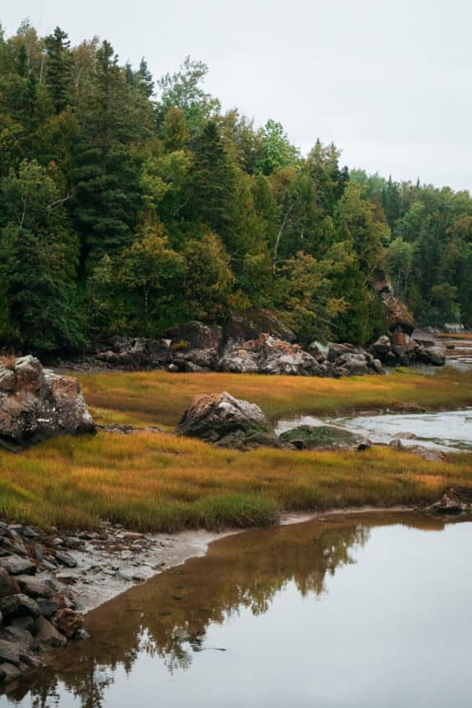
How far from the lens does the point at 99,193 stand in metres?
76.7

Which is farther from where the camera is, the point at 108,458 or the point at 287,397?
the point at 287,397

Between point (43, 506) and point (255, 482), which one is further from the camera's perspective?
point (255, 482)

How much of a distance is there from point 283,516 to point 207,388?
30.9 meters

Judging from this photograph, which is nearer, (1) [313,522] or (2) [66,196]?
(1) [313,522]

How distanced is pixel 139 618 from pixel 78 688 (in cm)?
264

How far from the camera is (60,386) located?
26.7 metres

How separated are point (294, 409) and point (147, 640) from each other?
3244 cm

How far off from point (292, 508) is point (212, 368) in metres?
46.6

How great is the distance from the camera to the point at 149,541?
58.3 ft

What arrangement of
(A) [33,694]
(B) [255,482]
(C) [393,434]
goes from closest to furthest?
(A) [33,694], (B) [255,482], (C) [393,434]

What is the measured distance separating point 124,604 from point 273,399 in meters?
33.2

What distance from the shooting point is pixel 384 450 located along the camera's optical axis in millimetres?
29636

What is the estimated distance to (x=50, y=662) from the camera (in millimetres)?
11487

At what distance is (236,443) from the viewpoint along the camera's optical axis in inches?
1132

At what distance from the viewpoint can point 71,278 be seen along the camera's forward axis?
73596mm

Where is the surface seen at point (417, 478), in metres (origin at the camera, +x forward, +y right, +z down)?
(24.84, 5.59, 3.82)

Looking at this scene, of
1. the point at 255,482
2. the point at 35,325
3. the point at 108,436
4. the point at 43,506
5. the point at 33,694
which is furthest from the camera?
the point at 35,325

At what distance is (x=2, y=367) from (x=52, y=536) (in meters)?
10.1

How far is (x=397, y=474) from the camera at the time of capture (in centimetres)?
2533

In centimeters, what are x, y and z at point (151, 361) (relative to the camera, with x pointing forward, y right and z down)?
(6784, -711, 68)

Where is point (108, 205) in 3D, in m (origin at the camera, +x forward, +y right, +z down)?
(75.25, -11.70, -13.65)

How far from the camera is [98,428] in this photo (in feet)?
99.8
